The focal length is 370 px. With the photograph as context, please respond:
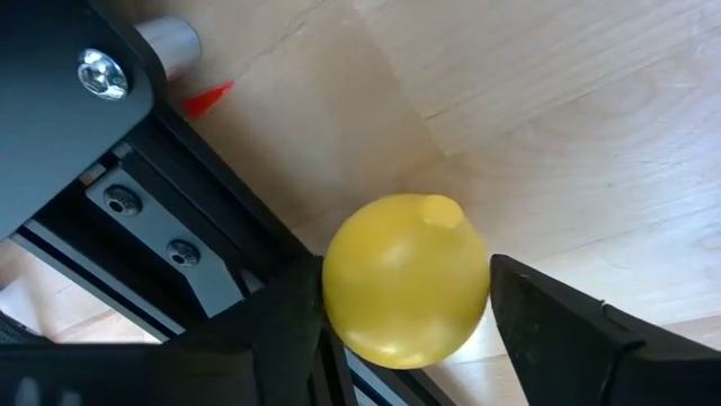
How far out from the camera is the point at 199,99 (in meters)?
0.101

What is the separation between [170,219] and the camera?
9.3 cm

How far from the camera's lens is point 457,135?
98 millimetres

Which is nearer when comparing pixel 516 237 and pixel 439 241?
pixel 439 241

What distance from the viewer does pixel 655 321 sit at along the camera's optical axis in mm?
136

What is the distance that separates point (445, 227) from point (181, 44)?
0.252 feet

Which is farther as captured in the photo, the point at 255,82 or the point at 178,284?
the point at 178,284

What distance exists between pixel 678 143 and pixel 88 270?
6.91 inches

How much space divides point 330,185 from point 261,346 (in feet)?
0.191

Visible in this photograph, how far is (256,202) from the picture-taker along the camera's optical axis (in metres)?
0.112

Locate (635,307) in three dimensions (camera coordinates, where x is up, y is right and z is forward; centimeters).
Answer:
(-3.7, 9.9, 13.2)

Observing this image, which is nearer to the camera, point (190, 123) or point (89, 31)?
point (89, 31)

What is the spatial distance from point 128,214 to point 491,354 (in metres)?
0.146

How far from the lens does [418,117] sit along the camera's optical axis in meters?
0.096

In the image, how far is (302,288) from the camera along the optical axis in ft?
0.290

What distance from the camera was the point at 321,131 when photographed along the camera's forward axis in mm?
102

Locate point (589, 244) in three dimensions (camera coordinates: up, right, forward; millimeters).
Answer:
(-12, 72, 116)

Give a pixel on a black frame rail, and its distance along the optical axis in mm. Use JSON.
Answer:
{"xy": [169, 214], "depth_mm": 92}
